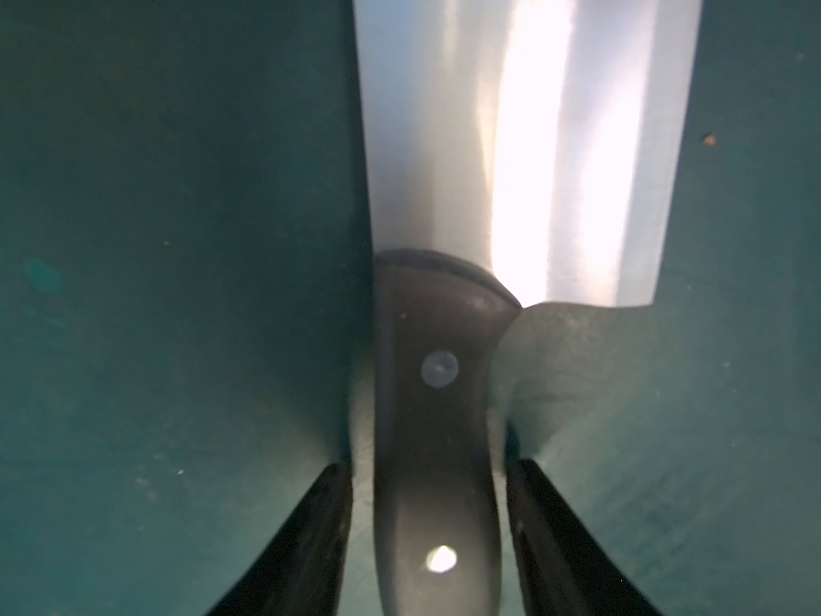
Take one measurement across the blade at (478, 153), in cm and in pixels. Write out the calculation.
Actual size ≈ 6.6 cm
Edges: (366, 153), (677, 153)
Size in pixels = 677 − 366 = 311 px
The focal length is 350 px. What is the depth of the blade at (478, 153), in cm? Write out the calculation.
Depth = focal length × actual size / size in pixels = 350 × 6.6 / 311 = 7.4 cm
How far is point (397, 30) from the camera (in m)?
0.067
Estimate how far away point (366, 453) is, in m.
0.097
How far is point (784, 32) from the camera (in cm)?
7.1
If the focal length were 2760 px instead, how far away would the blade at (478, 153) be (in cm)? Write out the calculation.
Depth = focal length × actual size / size in pixels = 2760 × 6.6 / 311 = 58.6 cm
